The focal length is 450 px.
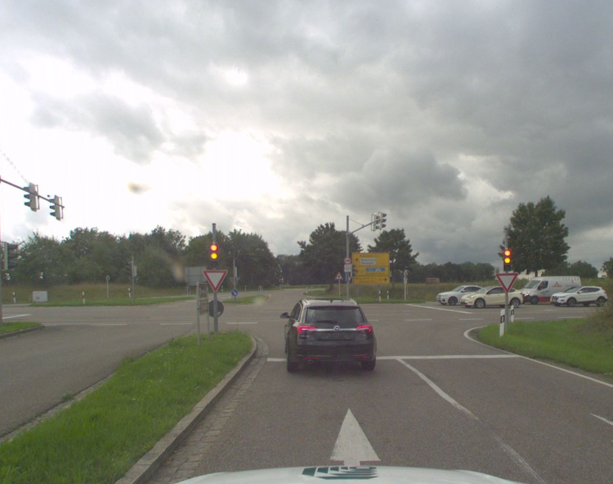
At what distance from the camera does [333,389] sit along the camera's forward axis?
7.89 metres

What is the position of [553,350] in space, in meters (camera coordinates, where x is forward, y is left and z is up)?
(10.89, -6.27, -2.70)

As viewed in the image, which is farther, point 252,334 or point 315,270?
point 315,270

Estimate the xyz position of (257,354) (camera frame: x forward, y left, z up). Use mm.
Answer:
(11550, 1237, -2890)

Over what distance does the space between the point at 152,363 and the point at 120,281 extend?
63087mm

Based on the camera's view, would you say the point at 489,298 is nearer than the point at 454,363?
No

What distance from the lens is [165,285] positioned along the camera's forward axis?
68.9 m

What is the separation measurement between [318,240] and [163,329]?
2074 inches

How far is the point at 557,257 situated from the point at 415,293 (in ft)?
52.6

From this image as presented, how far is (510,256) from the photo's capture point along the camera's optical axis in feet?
165

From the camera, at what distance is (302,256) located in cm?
7225

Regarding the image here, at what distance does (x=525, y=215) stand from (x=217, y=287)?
150ft

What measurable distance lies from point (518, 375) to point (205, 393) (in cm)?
564

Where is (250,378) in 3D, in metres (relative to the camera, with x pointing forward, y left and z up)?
(8.17, 1.03, -2.49)

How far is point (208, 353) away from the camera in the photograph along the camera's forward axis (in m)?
9.78

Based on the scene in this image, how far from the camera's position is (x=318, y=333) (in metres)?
8.34

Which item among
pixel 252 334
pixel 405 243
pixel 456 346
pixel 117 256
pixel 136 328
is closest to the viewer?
pixel 456 346

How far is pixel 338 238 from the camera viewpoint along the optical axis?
7241 centimetres

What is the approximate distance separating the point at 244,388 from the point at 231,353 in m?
2.89

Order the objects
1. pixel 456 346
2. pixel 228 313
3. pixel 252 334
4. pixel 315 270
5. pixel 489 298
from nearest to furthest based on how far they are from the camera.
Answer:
pixel 456 346, pixel 252 334, pixel 228 313, pixel 489 298, pixel 315 270

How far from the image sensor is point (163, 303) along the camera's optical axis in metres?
40.3

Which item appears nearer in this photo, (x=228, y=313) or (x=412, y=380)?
(x=412, y=380)

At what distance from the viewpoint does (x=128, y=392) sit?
6.53 m
